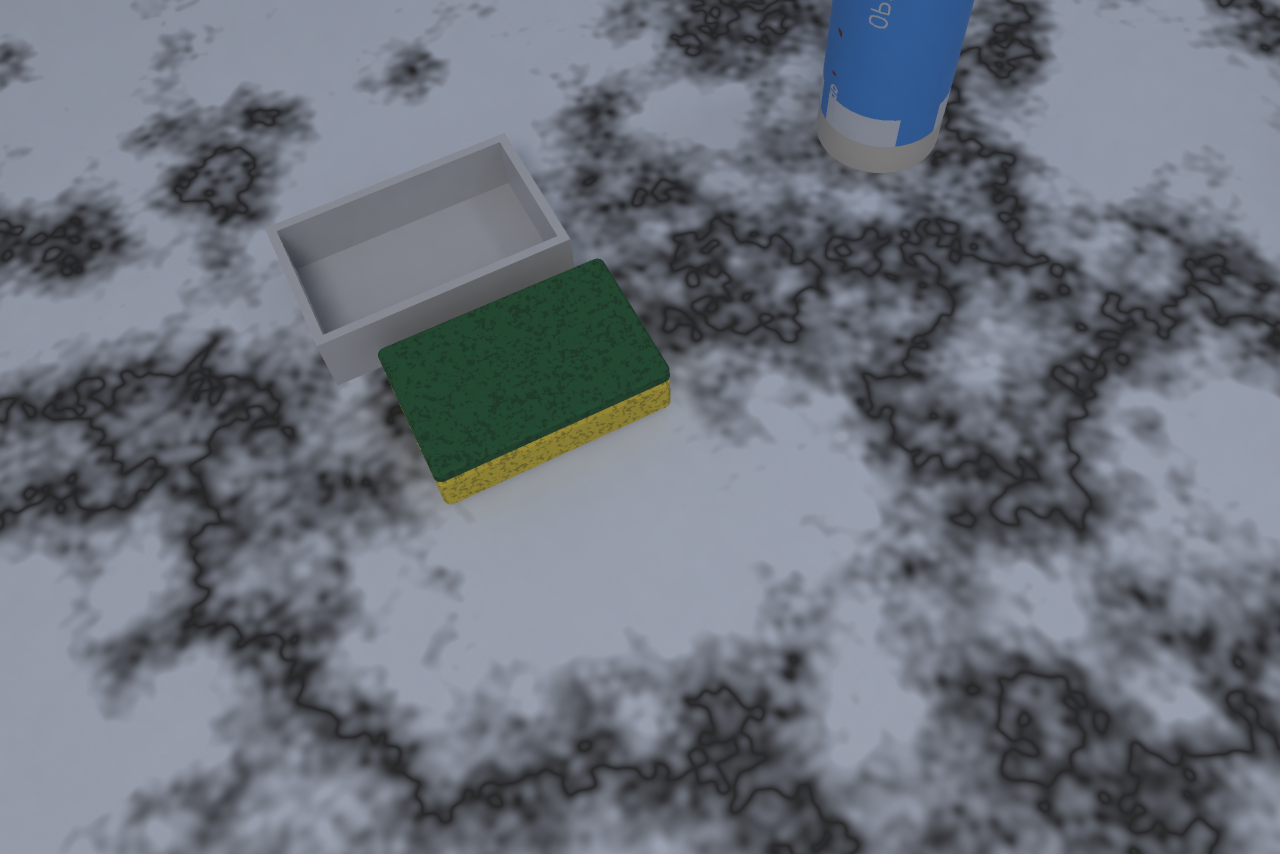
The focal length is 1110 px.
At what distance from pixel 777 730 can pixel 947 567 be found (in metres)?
0.080

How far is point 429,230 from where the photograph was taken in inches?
17.52

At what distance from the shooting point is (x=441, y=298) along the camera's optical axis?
1.319 ft

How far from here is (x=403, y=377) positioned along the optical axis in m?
0.386

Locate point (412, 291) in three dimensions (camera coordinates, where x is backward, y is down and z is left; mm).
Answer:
(-430, -53, 88)

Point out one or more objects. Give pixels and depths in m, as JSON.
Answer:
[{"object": "sponge", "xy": [526, 379], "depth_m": 0.383}]

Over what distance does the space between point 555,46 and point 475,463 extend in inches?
8.86

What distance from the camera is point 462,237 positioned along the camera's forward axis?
443 mm

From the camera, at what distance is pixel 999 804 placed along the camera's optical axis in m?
0.330

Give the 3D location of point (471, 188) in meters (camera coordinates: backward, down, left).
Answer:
(-0.448, -0.097, 0.068)

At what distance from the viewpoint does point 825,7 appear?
1.655ft

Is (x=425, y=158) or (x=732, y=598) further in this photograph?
(x=425, y=158)

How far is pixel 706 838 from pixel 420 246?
9.79 inches

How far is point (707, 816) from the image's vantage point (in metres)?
0.332

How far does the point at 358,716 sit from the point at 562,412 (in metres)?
0.118

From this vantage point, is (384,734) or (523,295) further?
(523,295)

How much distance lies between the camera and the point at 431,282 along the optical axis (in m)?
0.432

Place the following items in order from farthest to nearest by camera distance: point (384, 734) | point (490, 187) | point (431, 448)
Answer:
point (490, 187)
point (431, 448)
point (384, 734)
